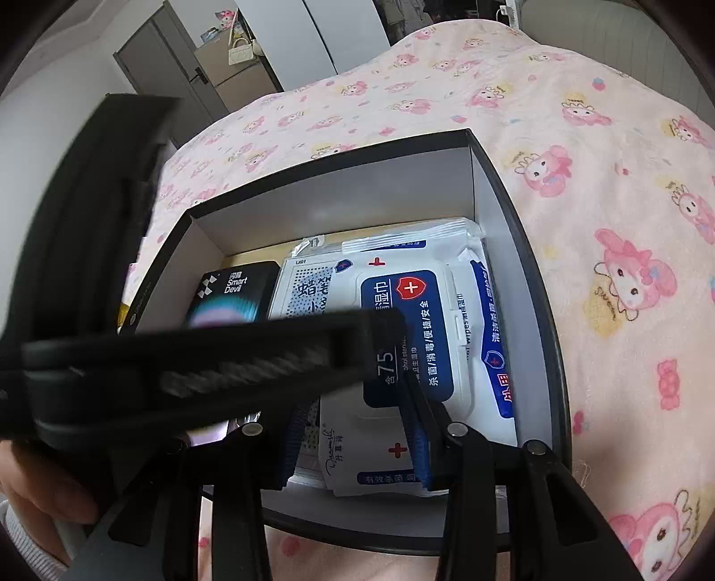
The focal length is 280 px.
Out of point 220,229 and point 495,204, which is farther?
point 220,229

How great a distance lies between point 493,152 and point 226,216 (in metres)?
0.320

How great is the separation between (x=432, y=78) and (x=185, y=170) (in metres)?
0.803

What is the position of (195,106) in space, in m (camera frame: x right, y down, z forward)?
(-1.509, -1.912, 1.790)

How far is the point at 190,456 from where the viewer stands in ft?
0.212

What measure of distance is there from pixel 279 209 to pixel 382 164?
109 millimetres

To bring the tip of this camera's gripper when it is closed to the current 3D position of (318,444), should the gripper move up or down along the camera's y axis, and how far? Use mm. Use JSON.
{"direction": "down", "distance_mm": 34}

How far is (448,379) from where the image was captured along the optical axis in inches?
4.90

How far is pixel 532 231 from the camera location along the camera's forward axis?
0.641ft

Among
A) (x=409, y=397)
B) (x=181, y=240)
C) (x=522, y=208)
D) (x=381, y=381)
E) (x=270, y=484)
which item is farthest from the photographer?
(x=181, y=240)

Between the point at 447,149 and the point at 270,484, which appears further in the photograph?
the point at 447,149

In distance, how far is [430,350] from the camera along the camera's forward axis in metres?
0.133

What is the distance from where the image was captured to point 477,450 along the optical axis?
2.57 inches

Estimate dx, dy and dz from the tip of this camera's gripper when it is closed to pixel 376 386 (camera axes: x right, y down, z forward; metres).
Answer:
(0.010, 0.002, 0.000)

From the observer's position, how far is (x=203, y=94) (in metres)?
1.694

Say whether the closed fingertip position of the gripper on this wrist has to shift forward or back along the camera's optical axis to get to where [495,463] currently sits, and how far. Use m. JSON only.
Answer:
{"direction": "back", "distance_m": 0.066}

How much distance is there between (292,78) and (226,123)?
3.134 feet

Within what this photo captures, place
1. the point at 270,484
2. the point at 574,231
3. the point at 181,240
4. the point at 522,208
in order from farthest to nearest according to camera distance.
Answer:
the point at 181,240 > the point at 522,208 > the point at 574,231 > the point at 270,484

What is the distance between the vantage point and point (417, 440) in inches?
3.17

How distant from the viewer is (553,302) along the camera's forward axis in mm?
160

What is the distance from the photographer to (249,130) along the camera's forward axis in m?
0.675

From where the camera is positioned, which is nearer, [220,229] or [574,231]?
[574,231]

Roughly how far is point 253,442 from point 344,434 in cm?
6.3

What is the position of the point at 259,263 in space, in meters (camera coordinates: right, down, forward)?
(-0.090, -0.041, 0.253)

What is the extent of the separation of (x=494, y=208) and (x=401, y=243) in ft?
0.219

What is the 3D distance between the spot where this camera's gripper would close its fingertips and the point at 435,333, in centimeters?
4.7

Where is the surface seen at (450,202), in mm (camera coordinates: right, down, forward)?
(86, -91, 220)
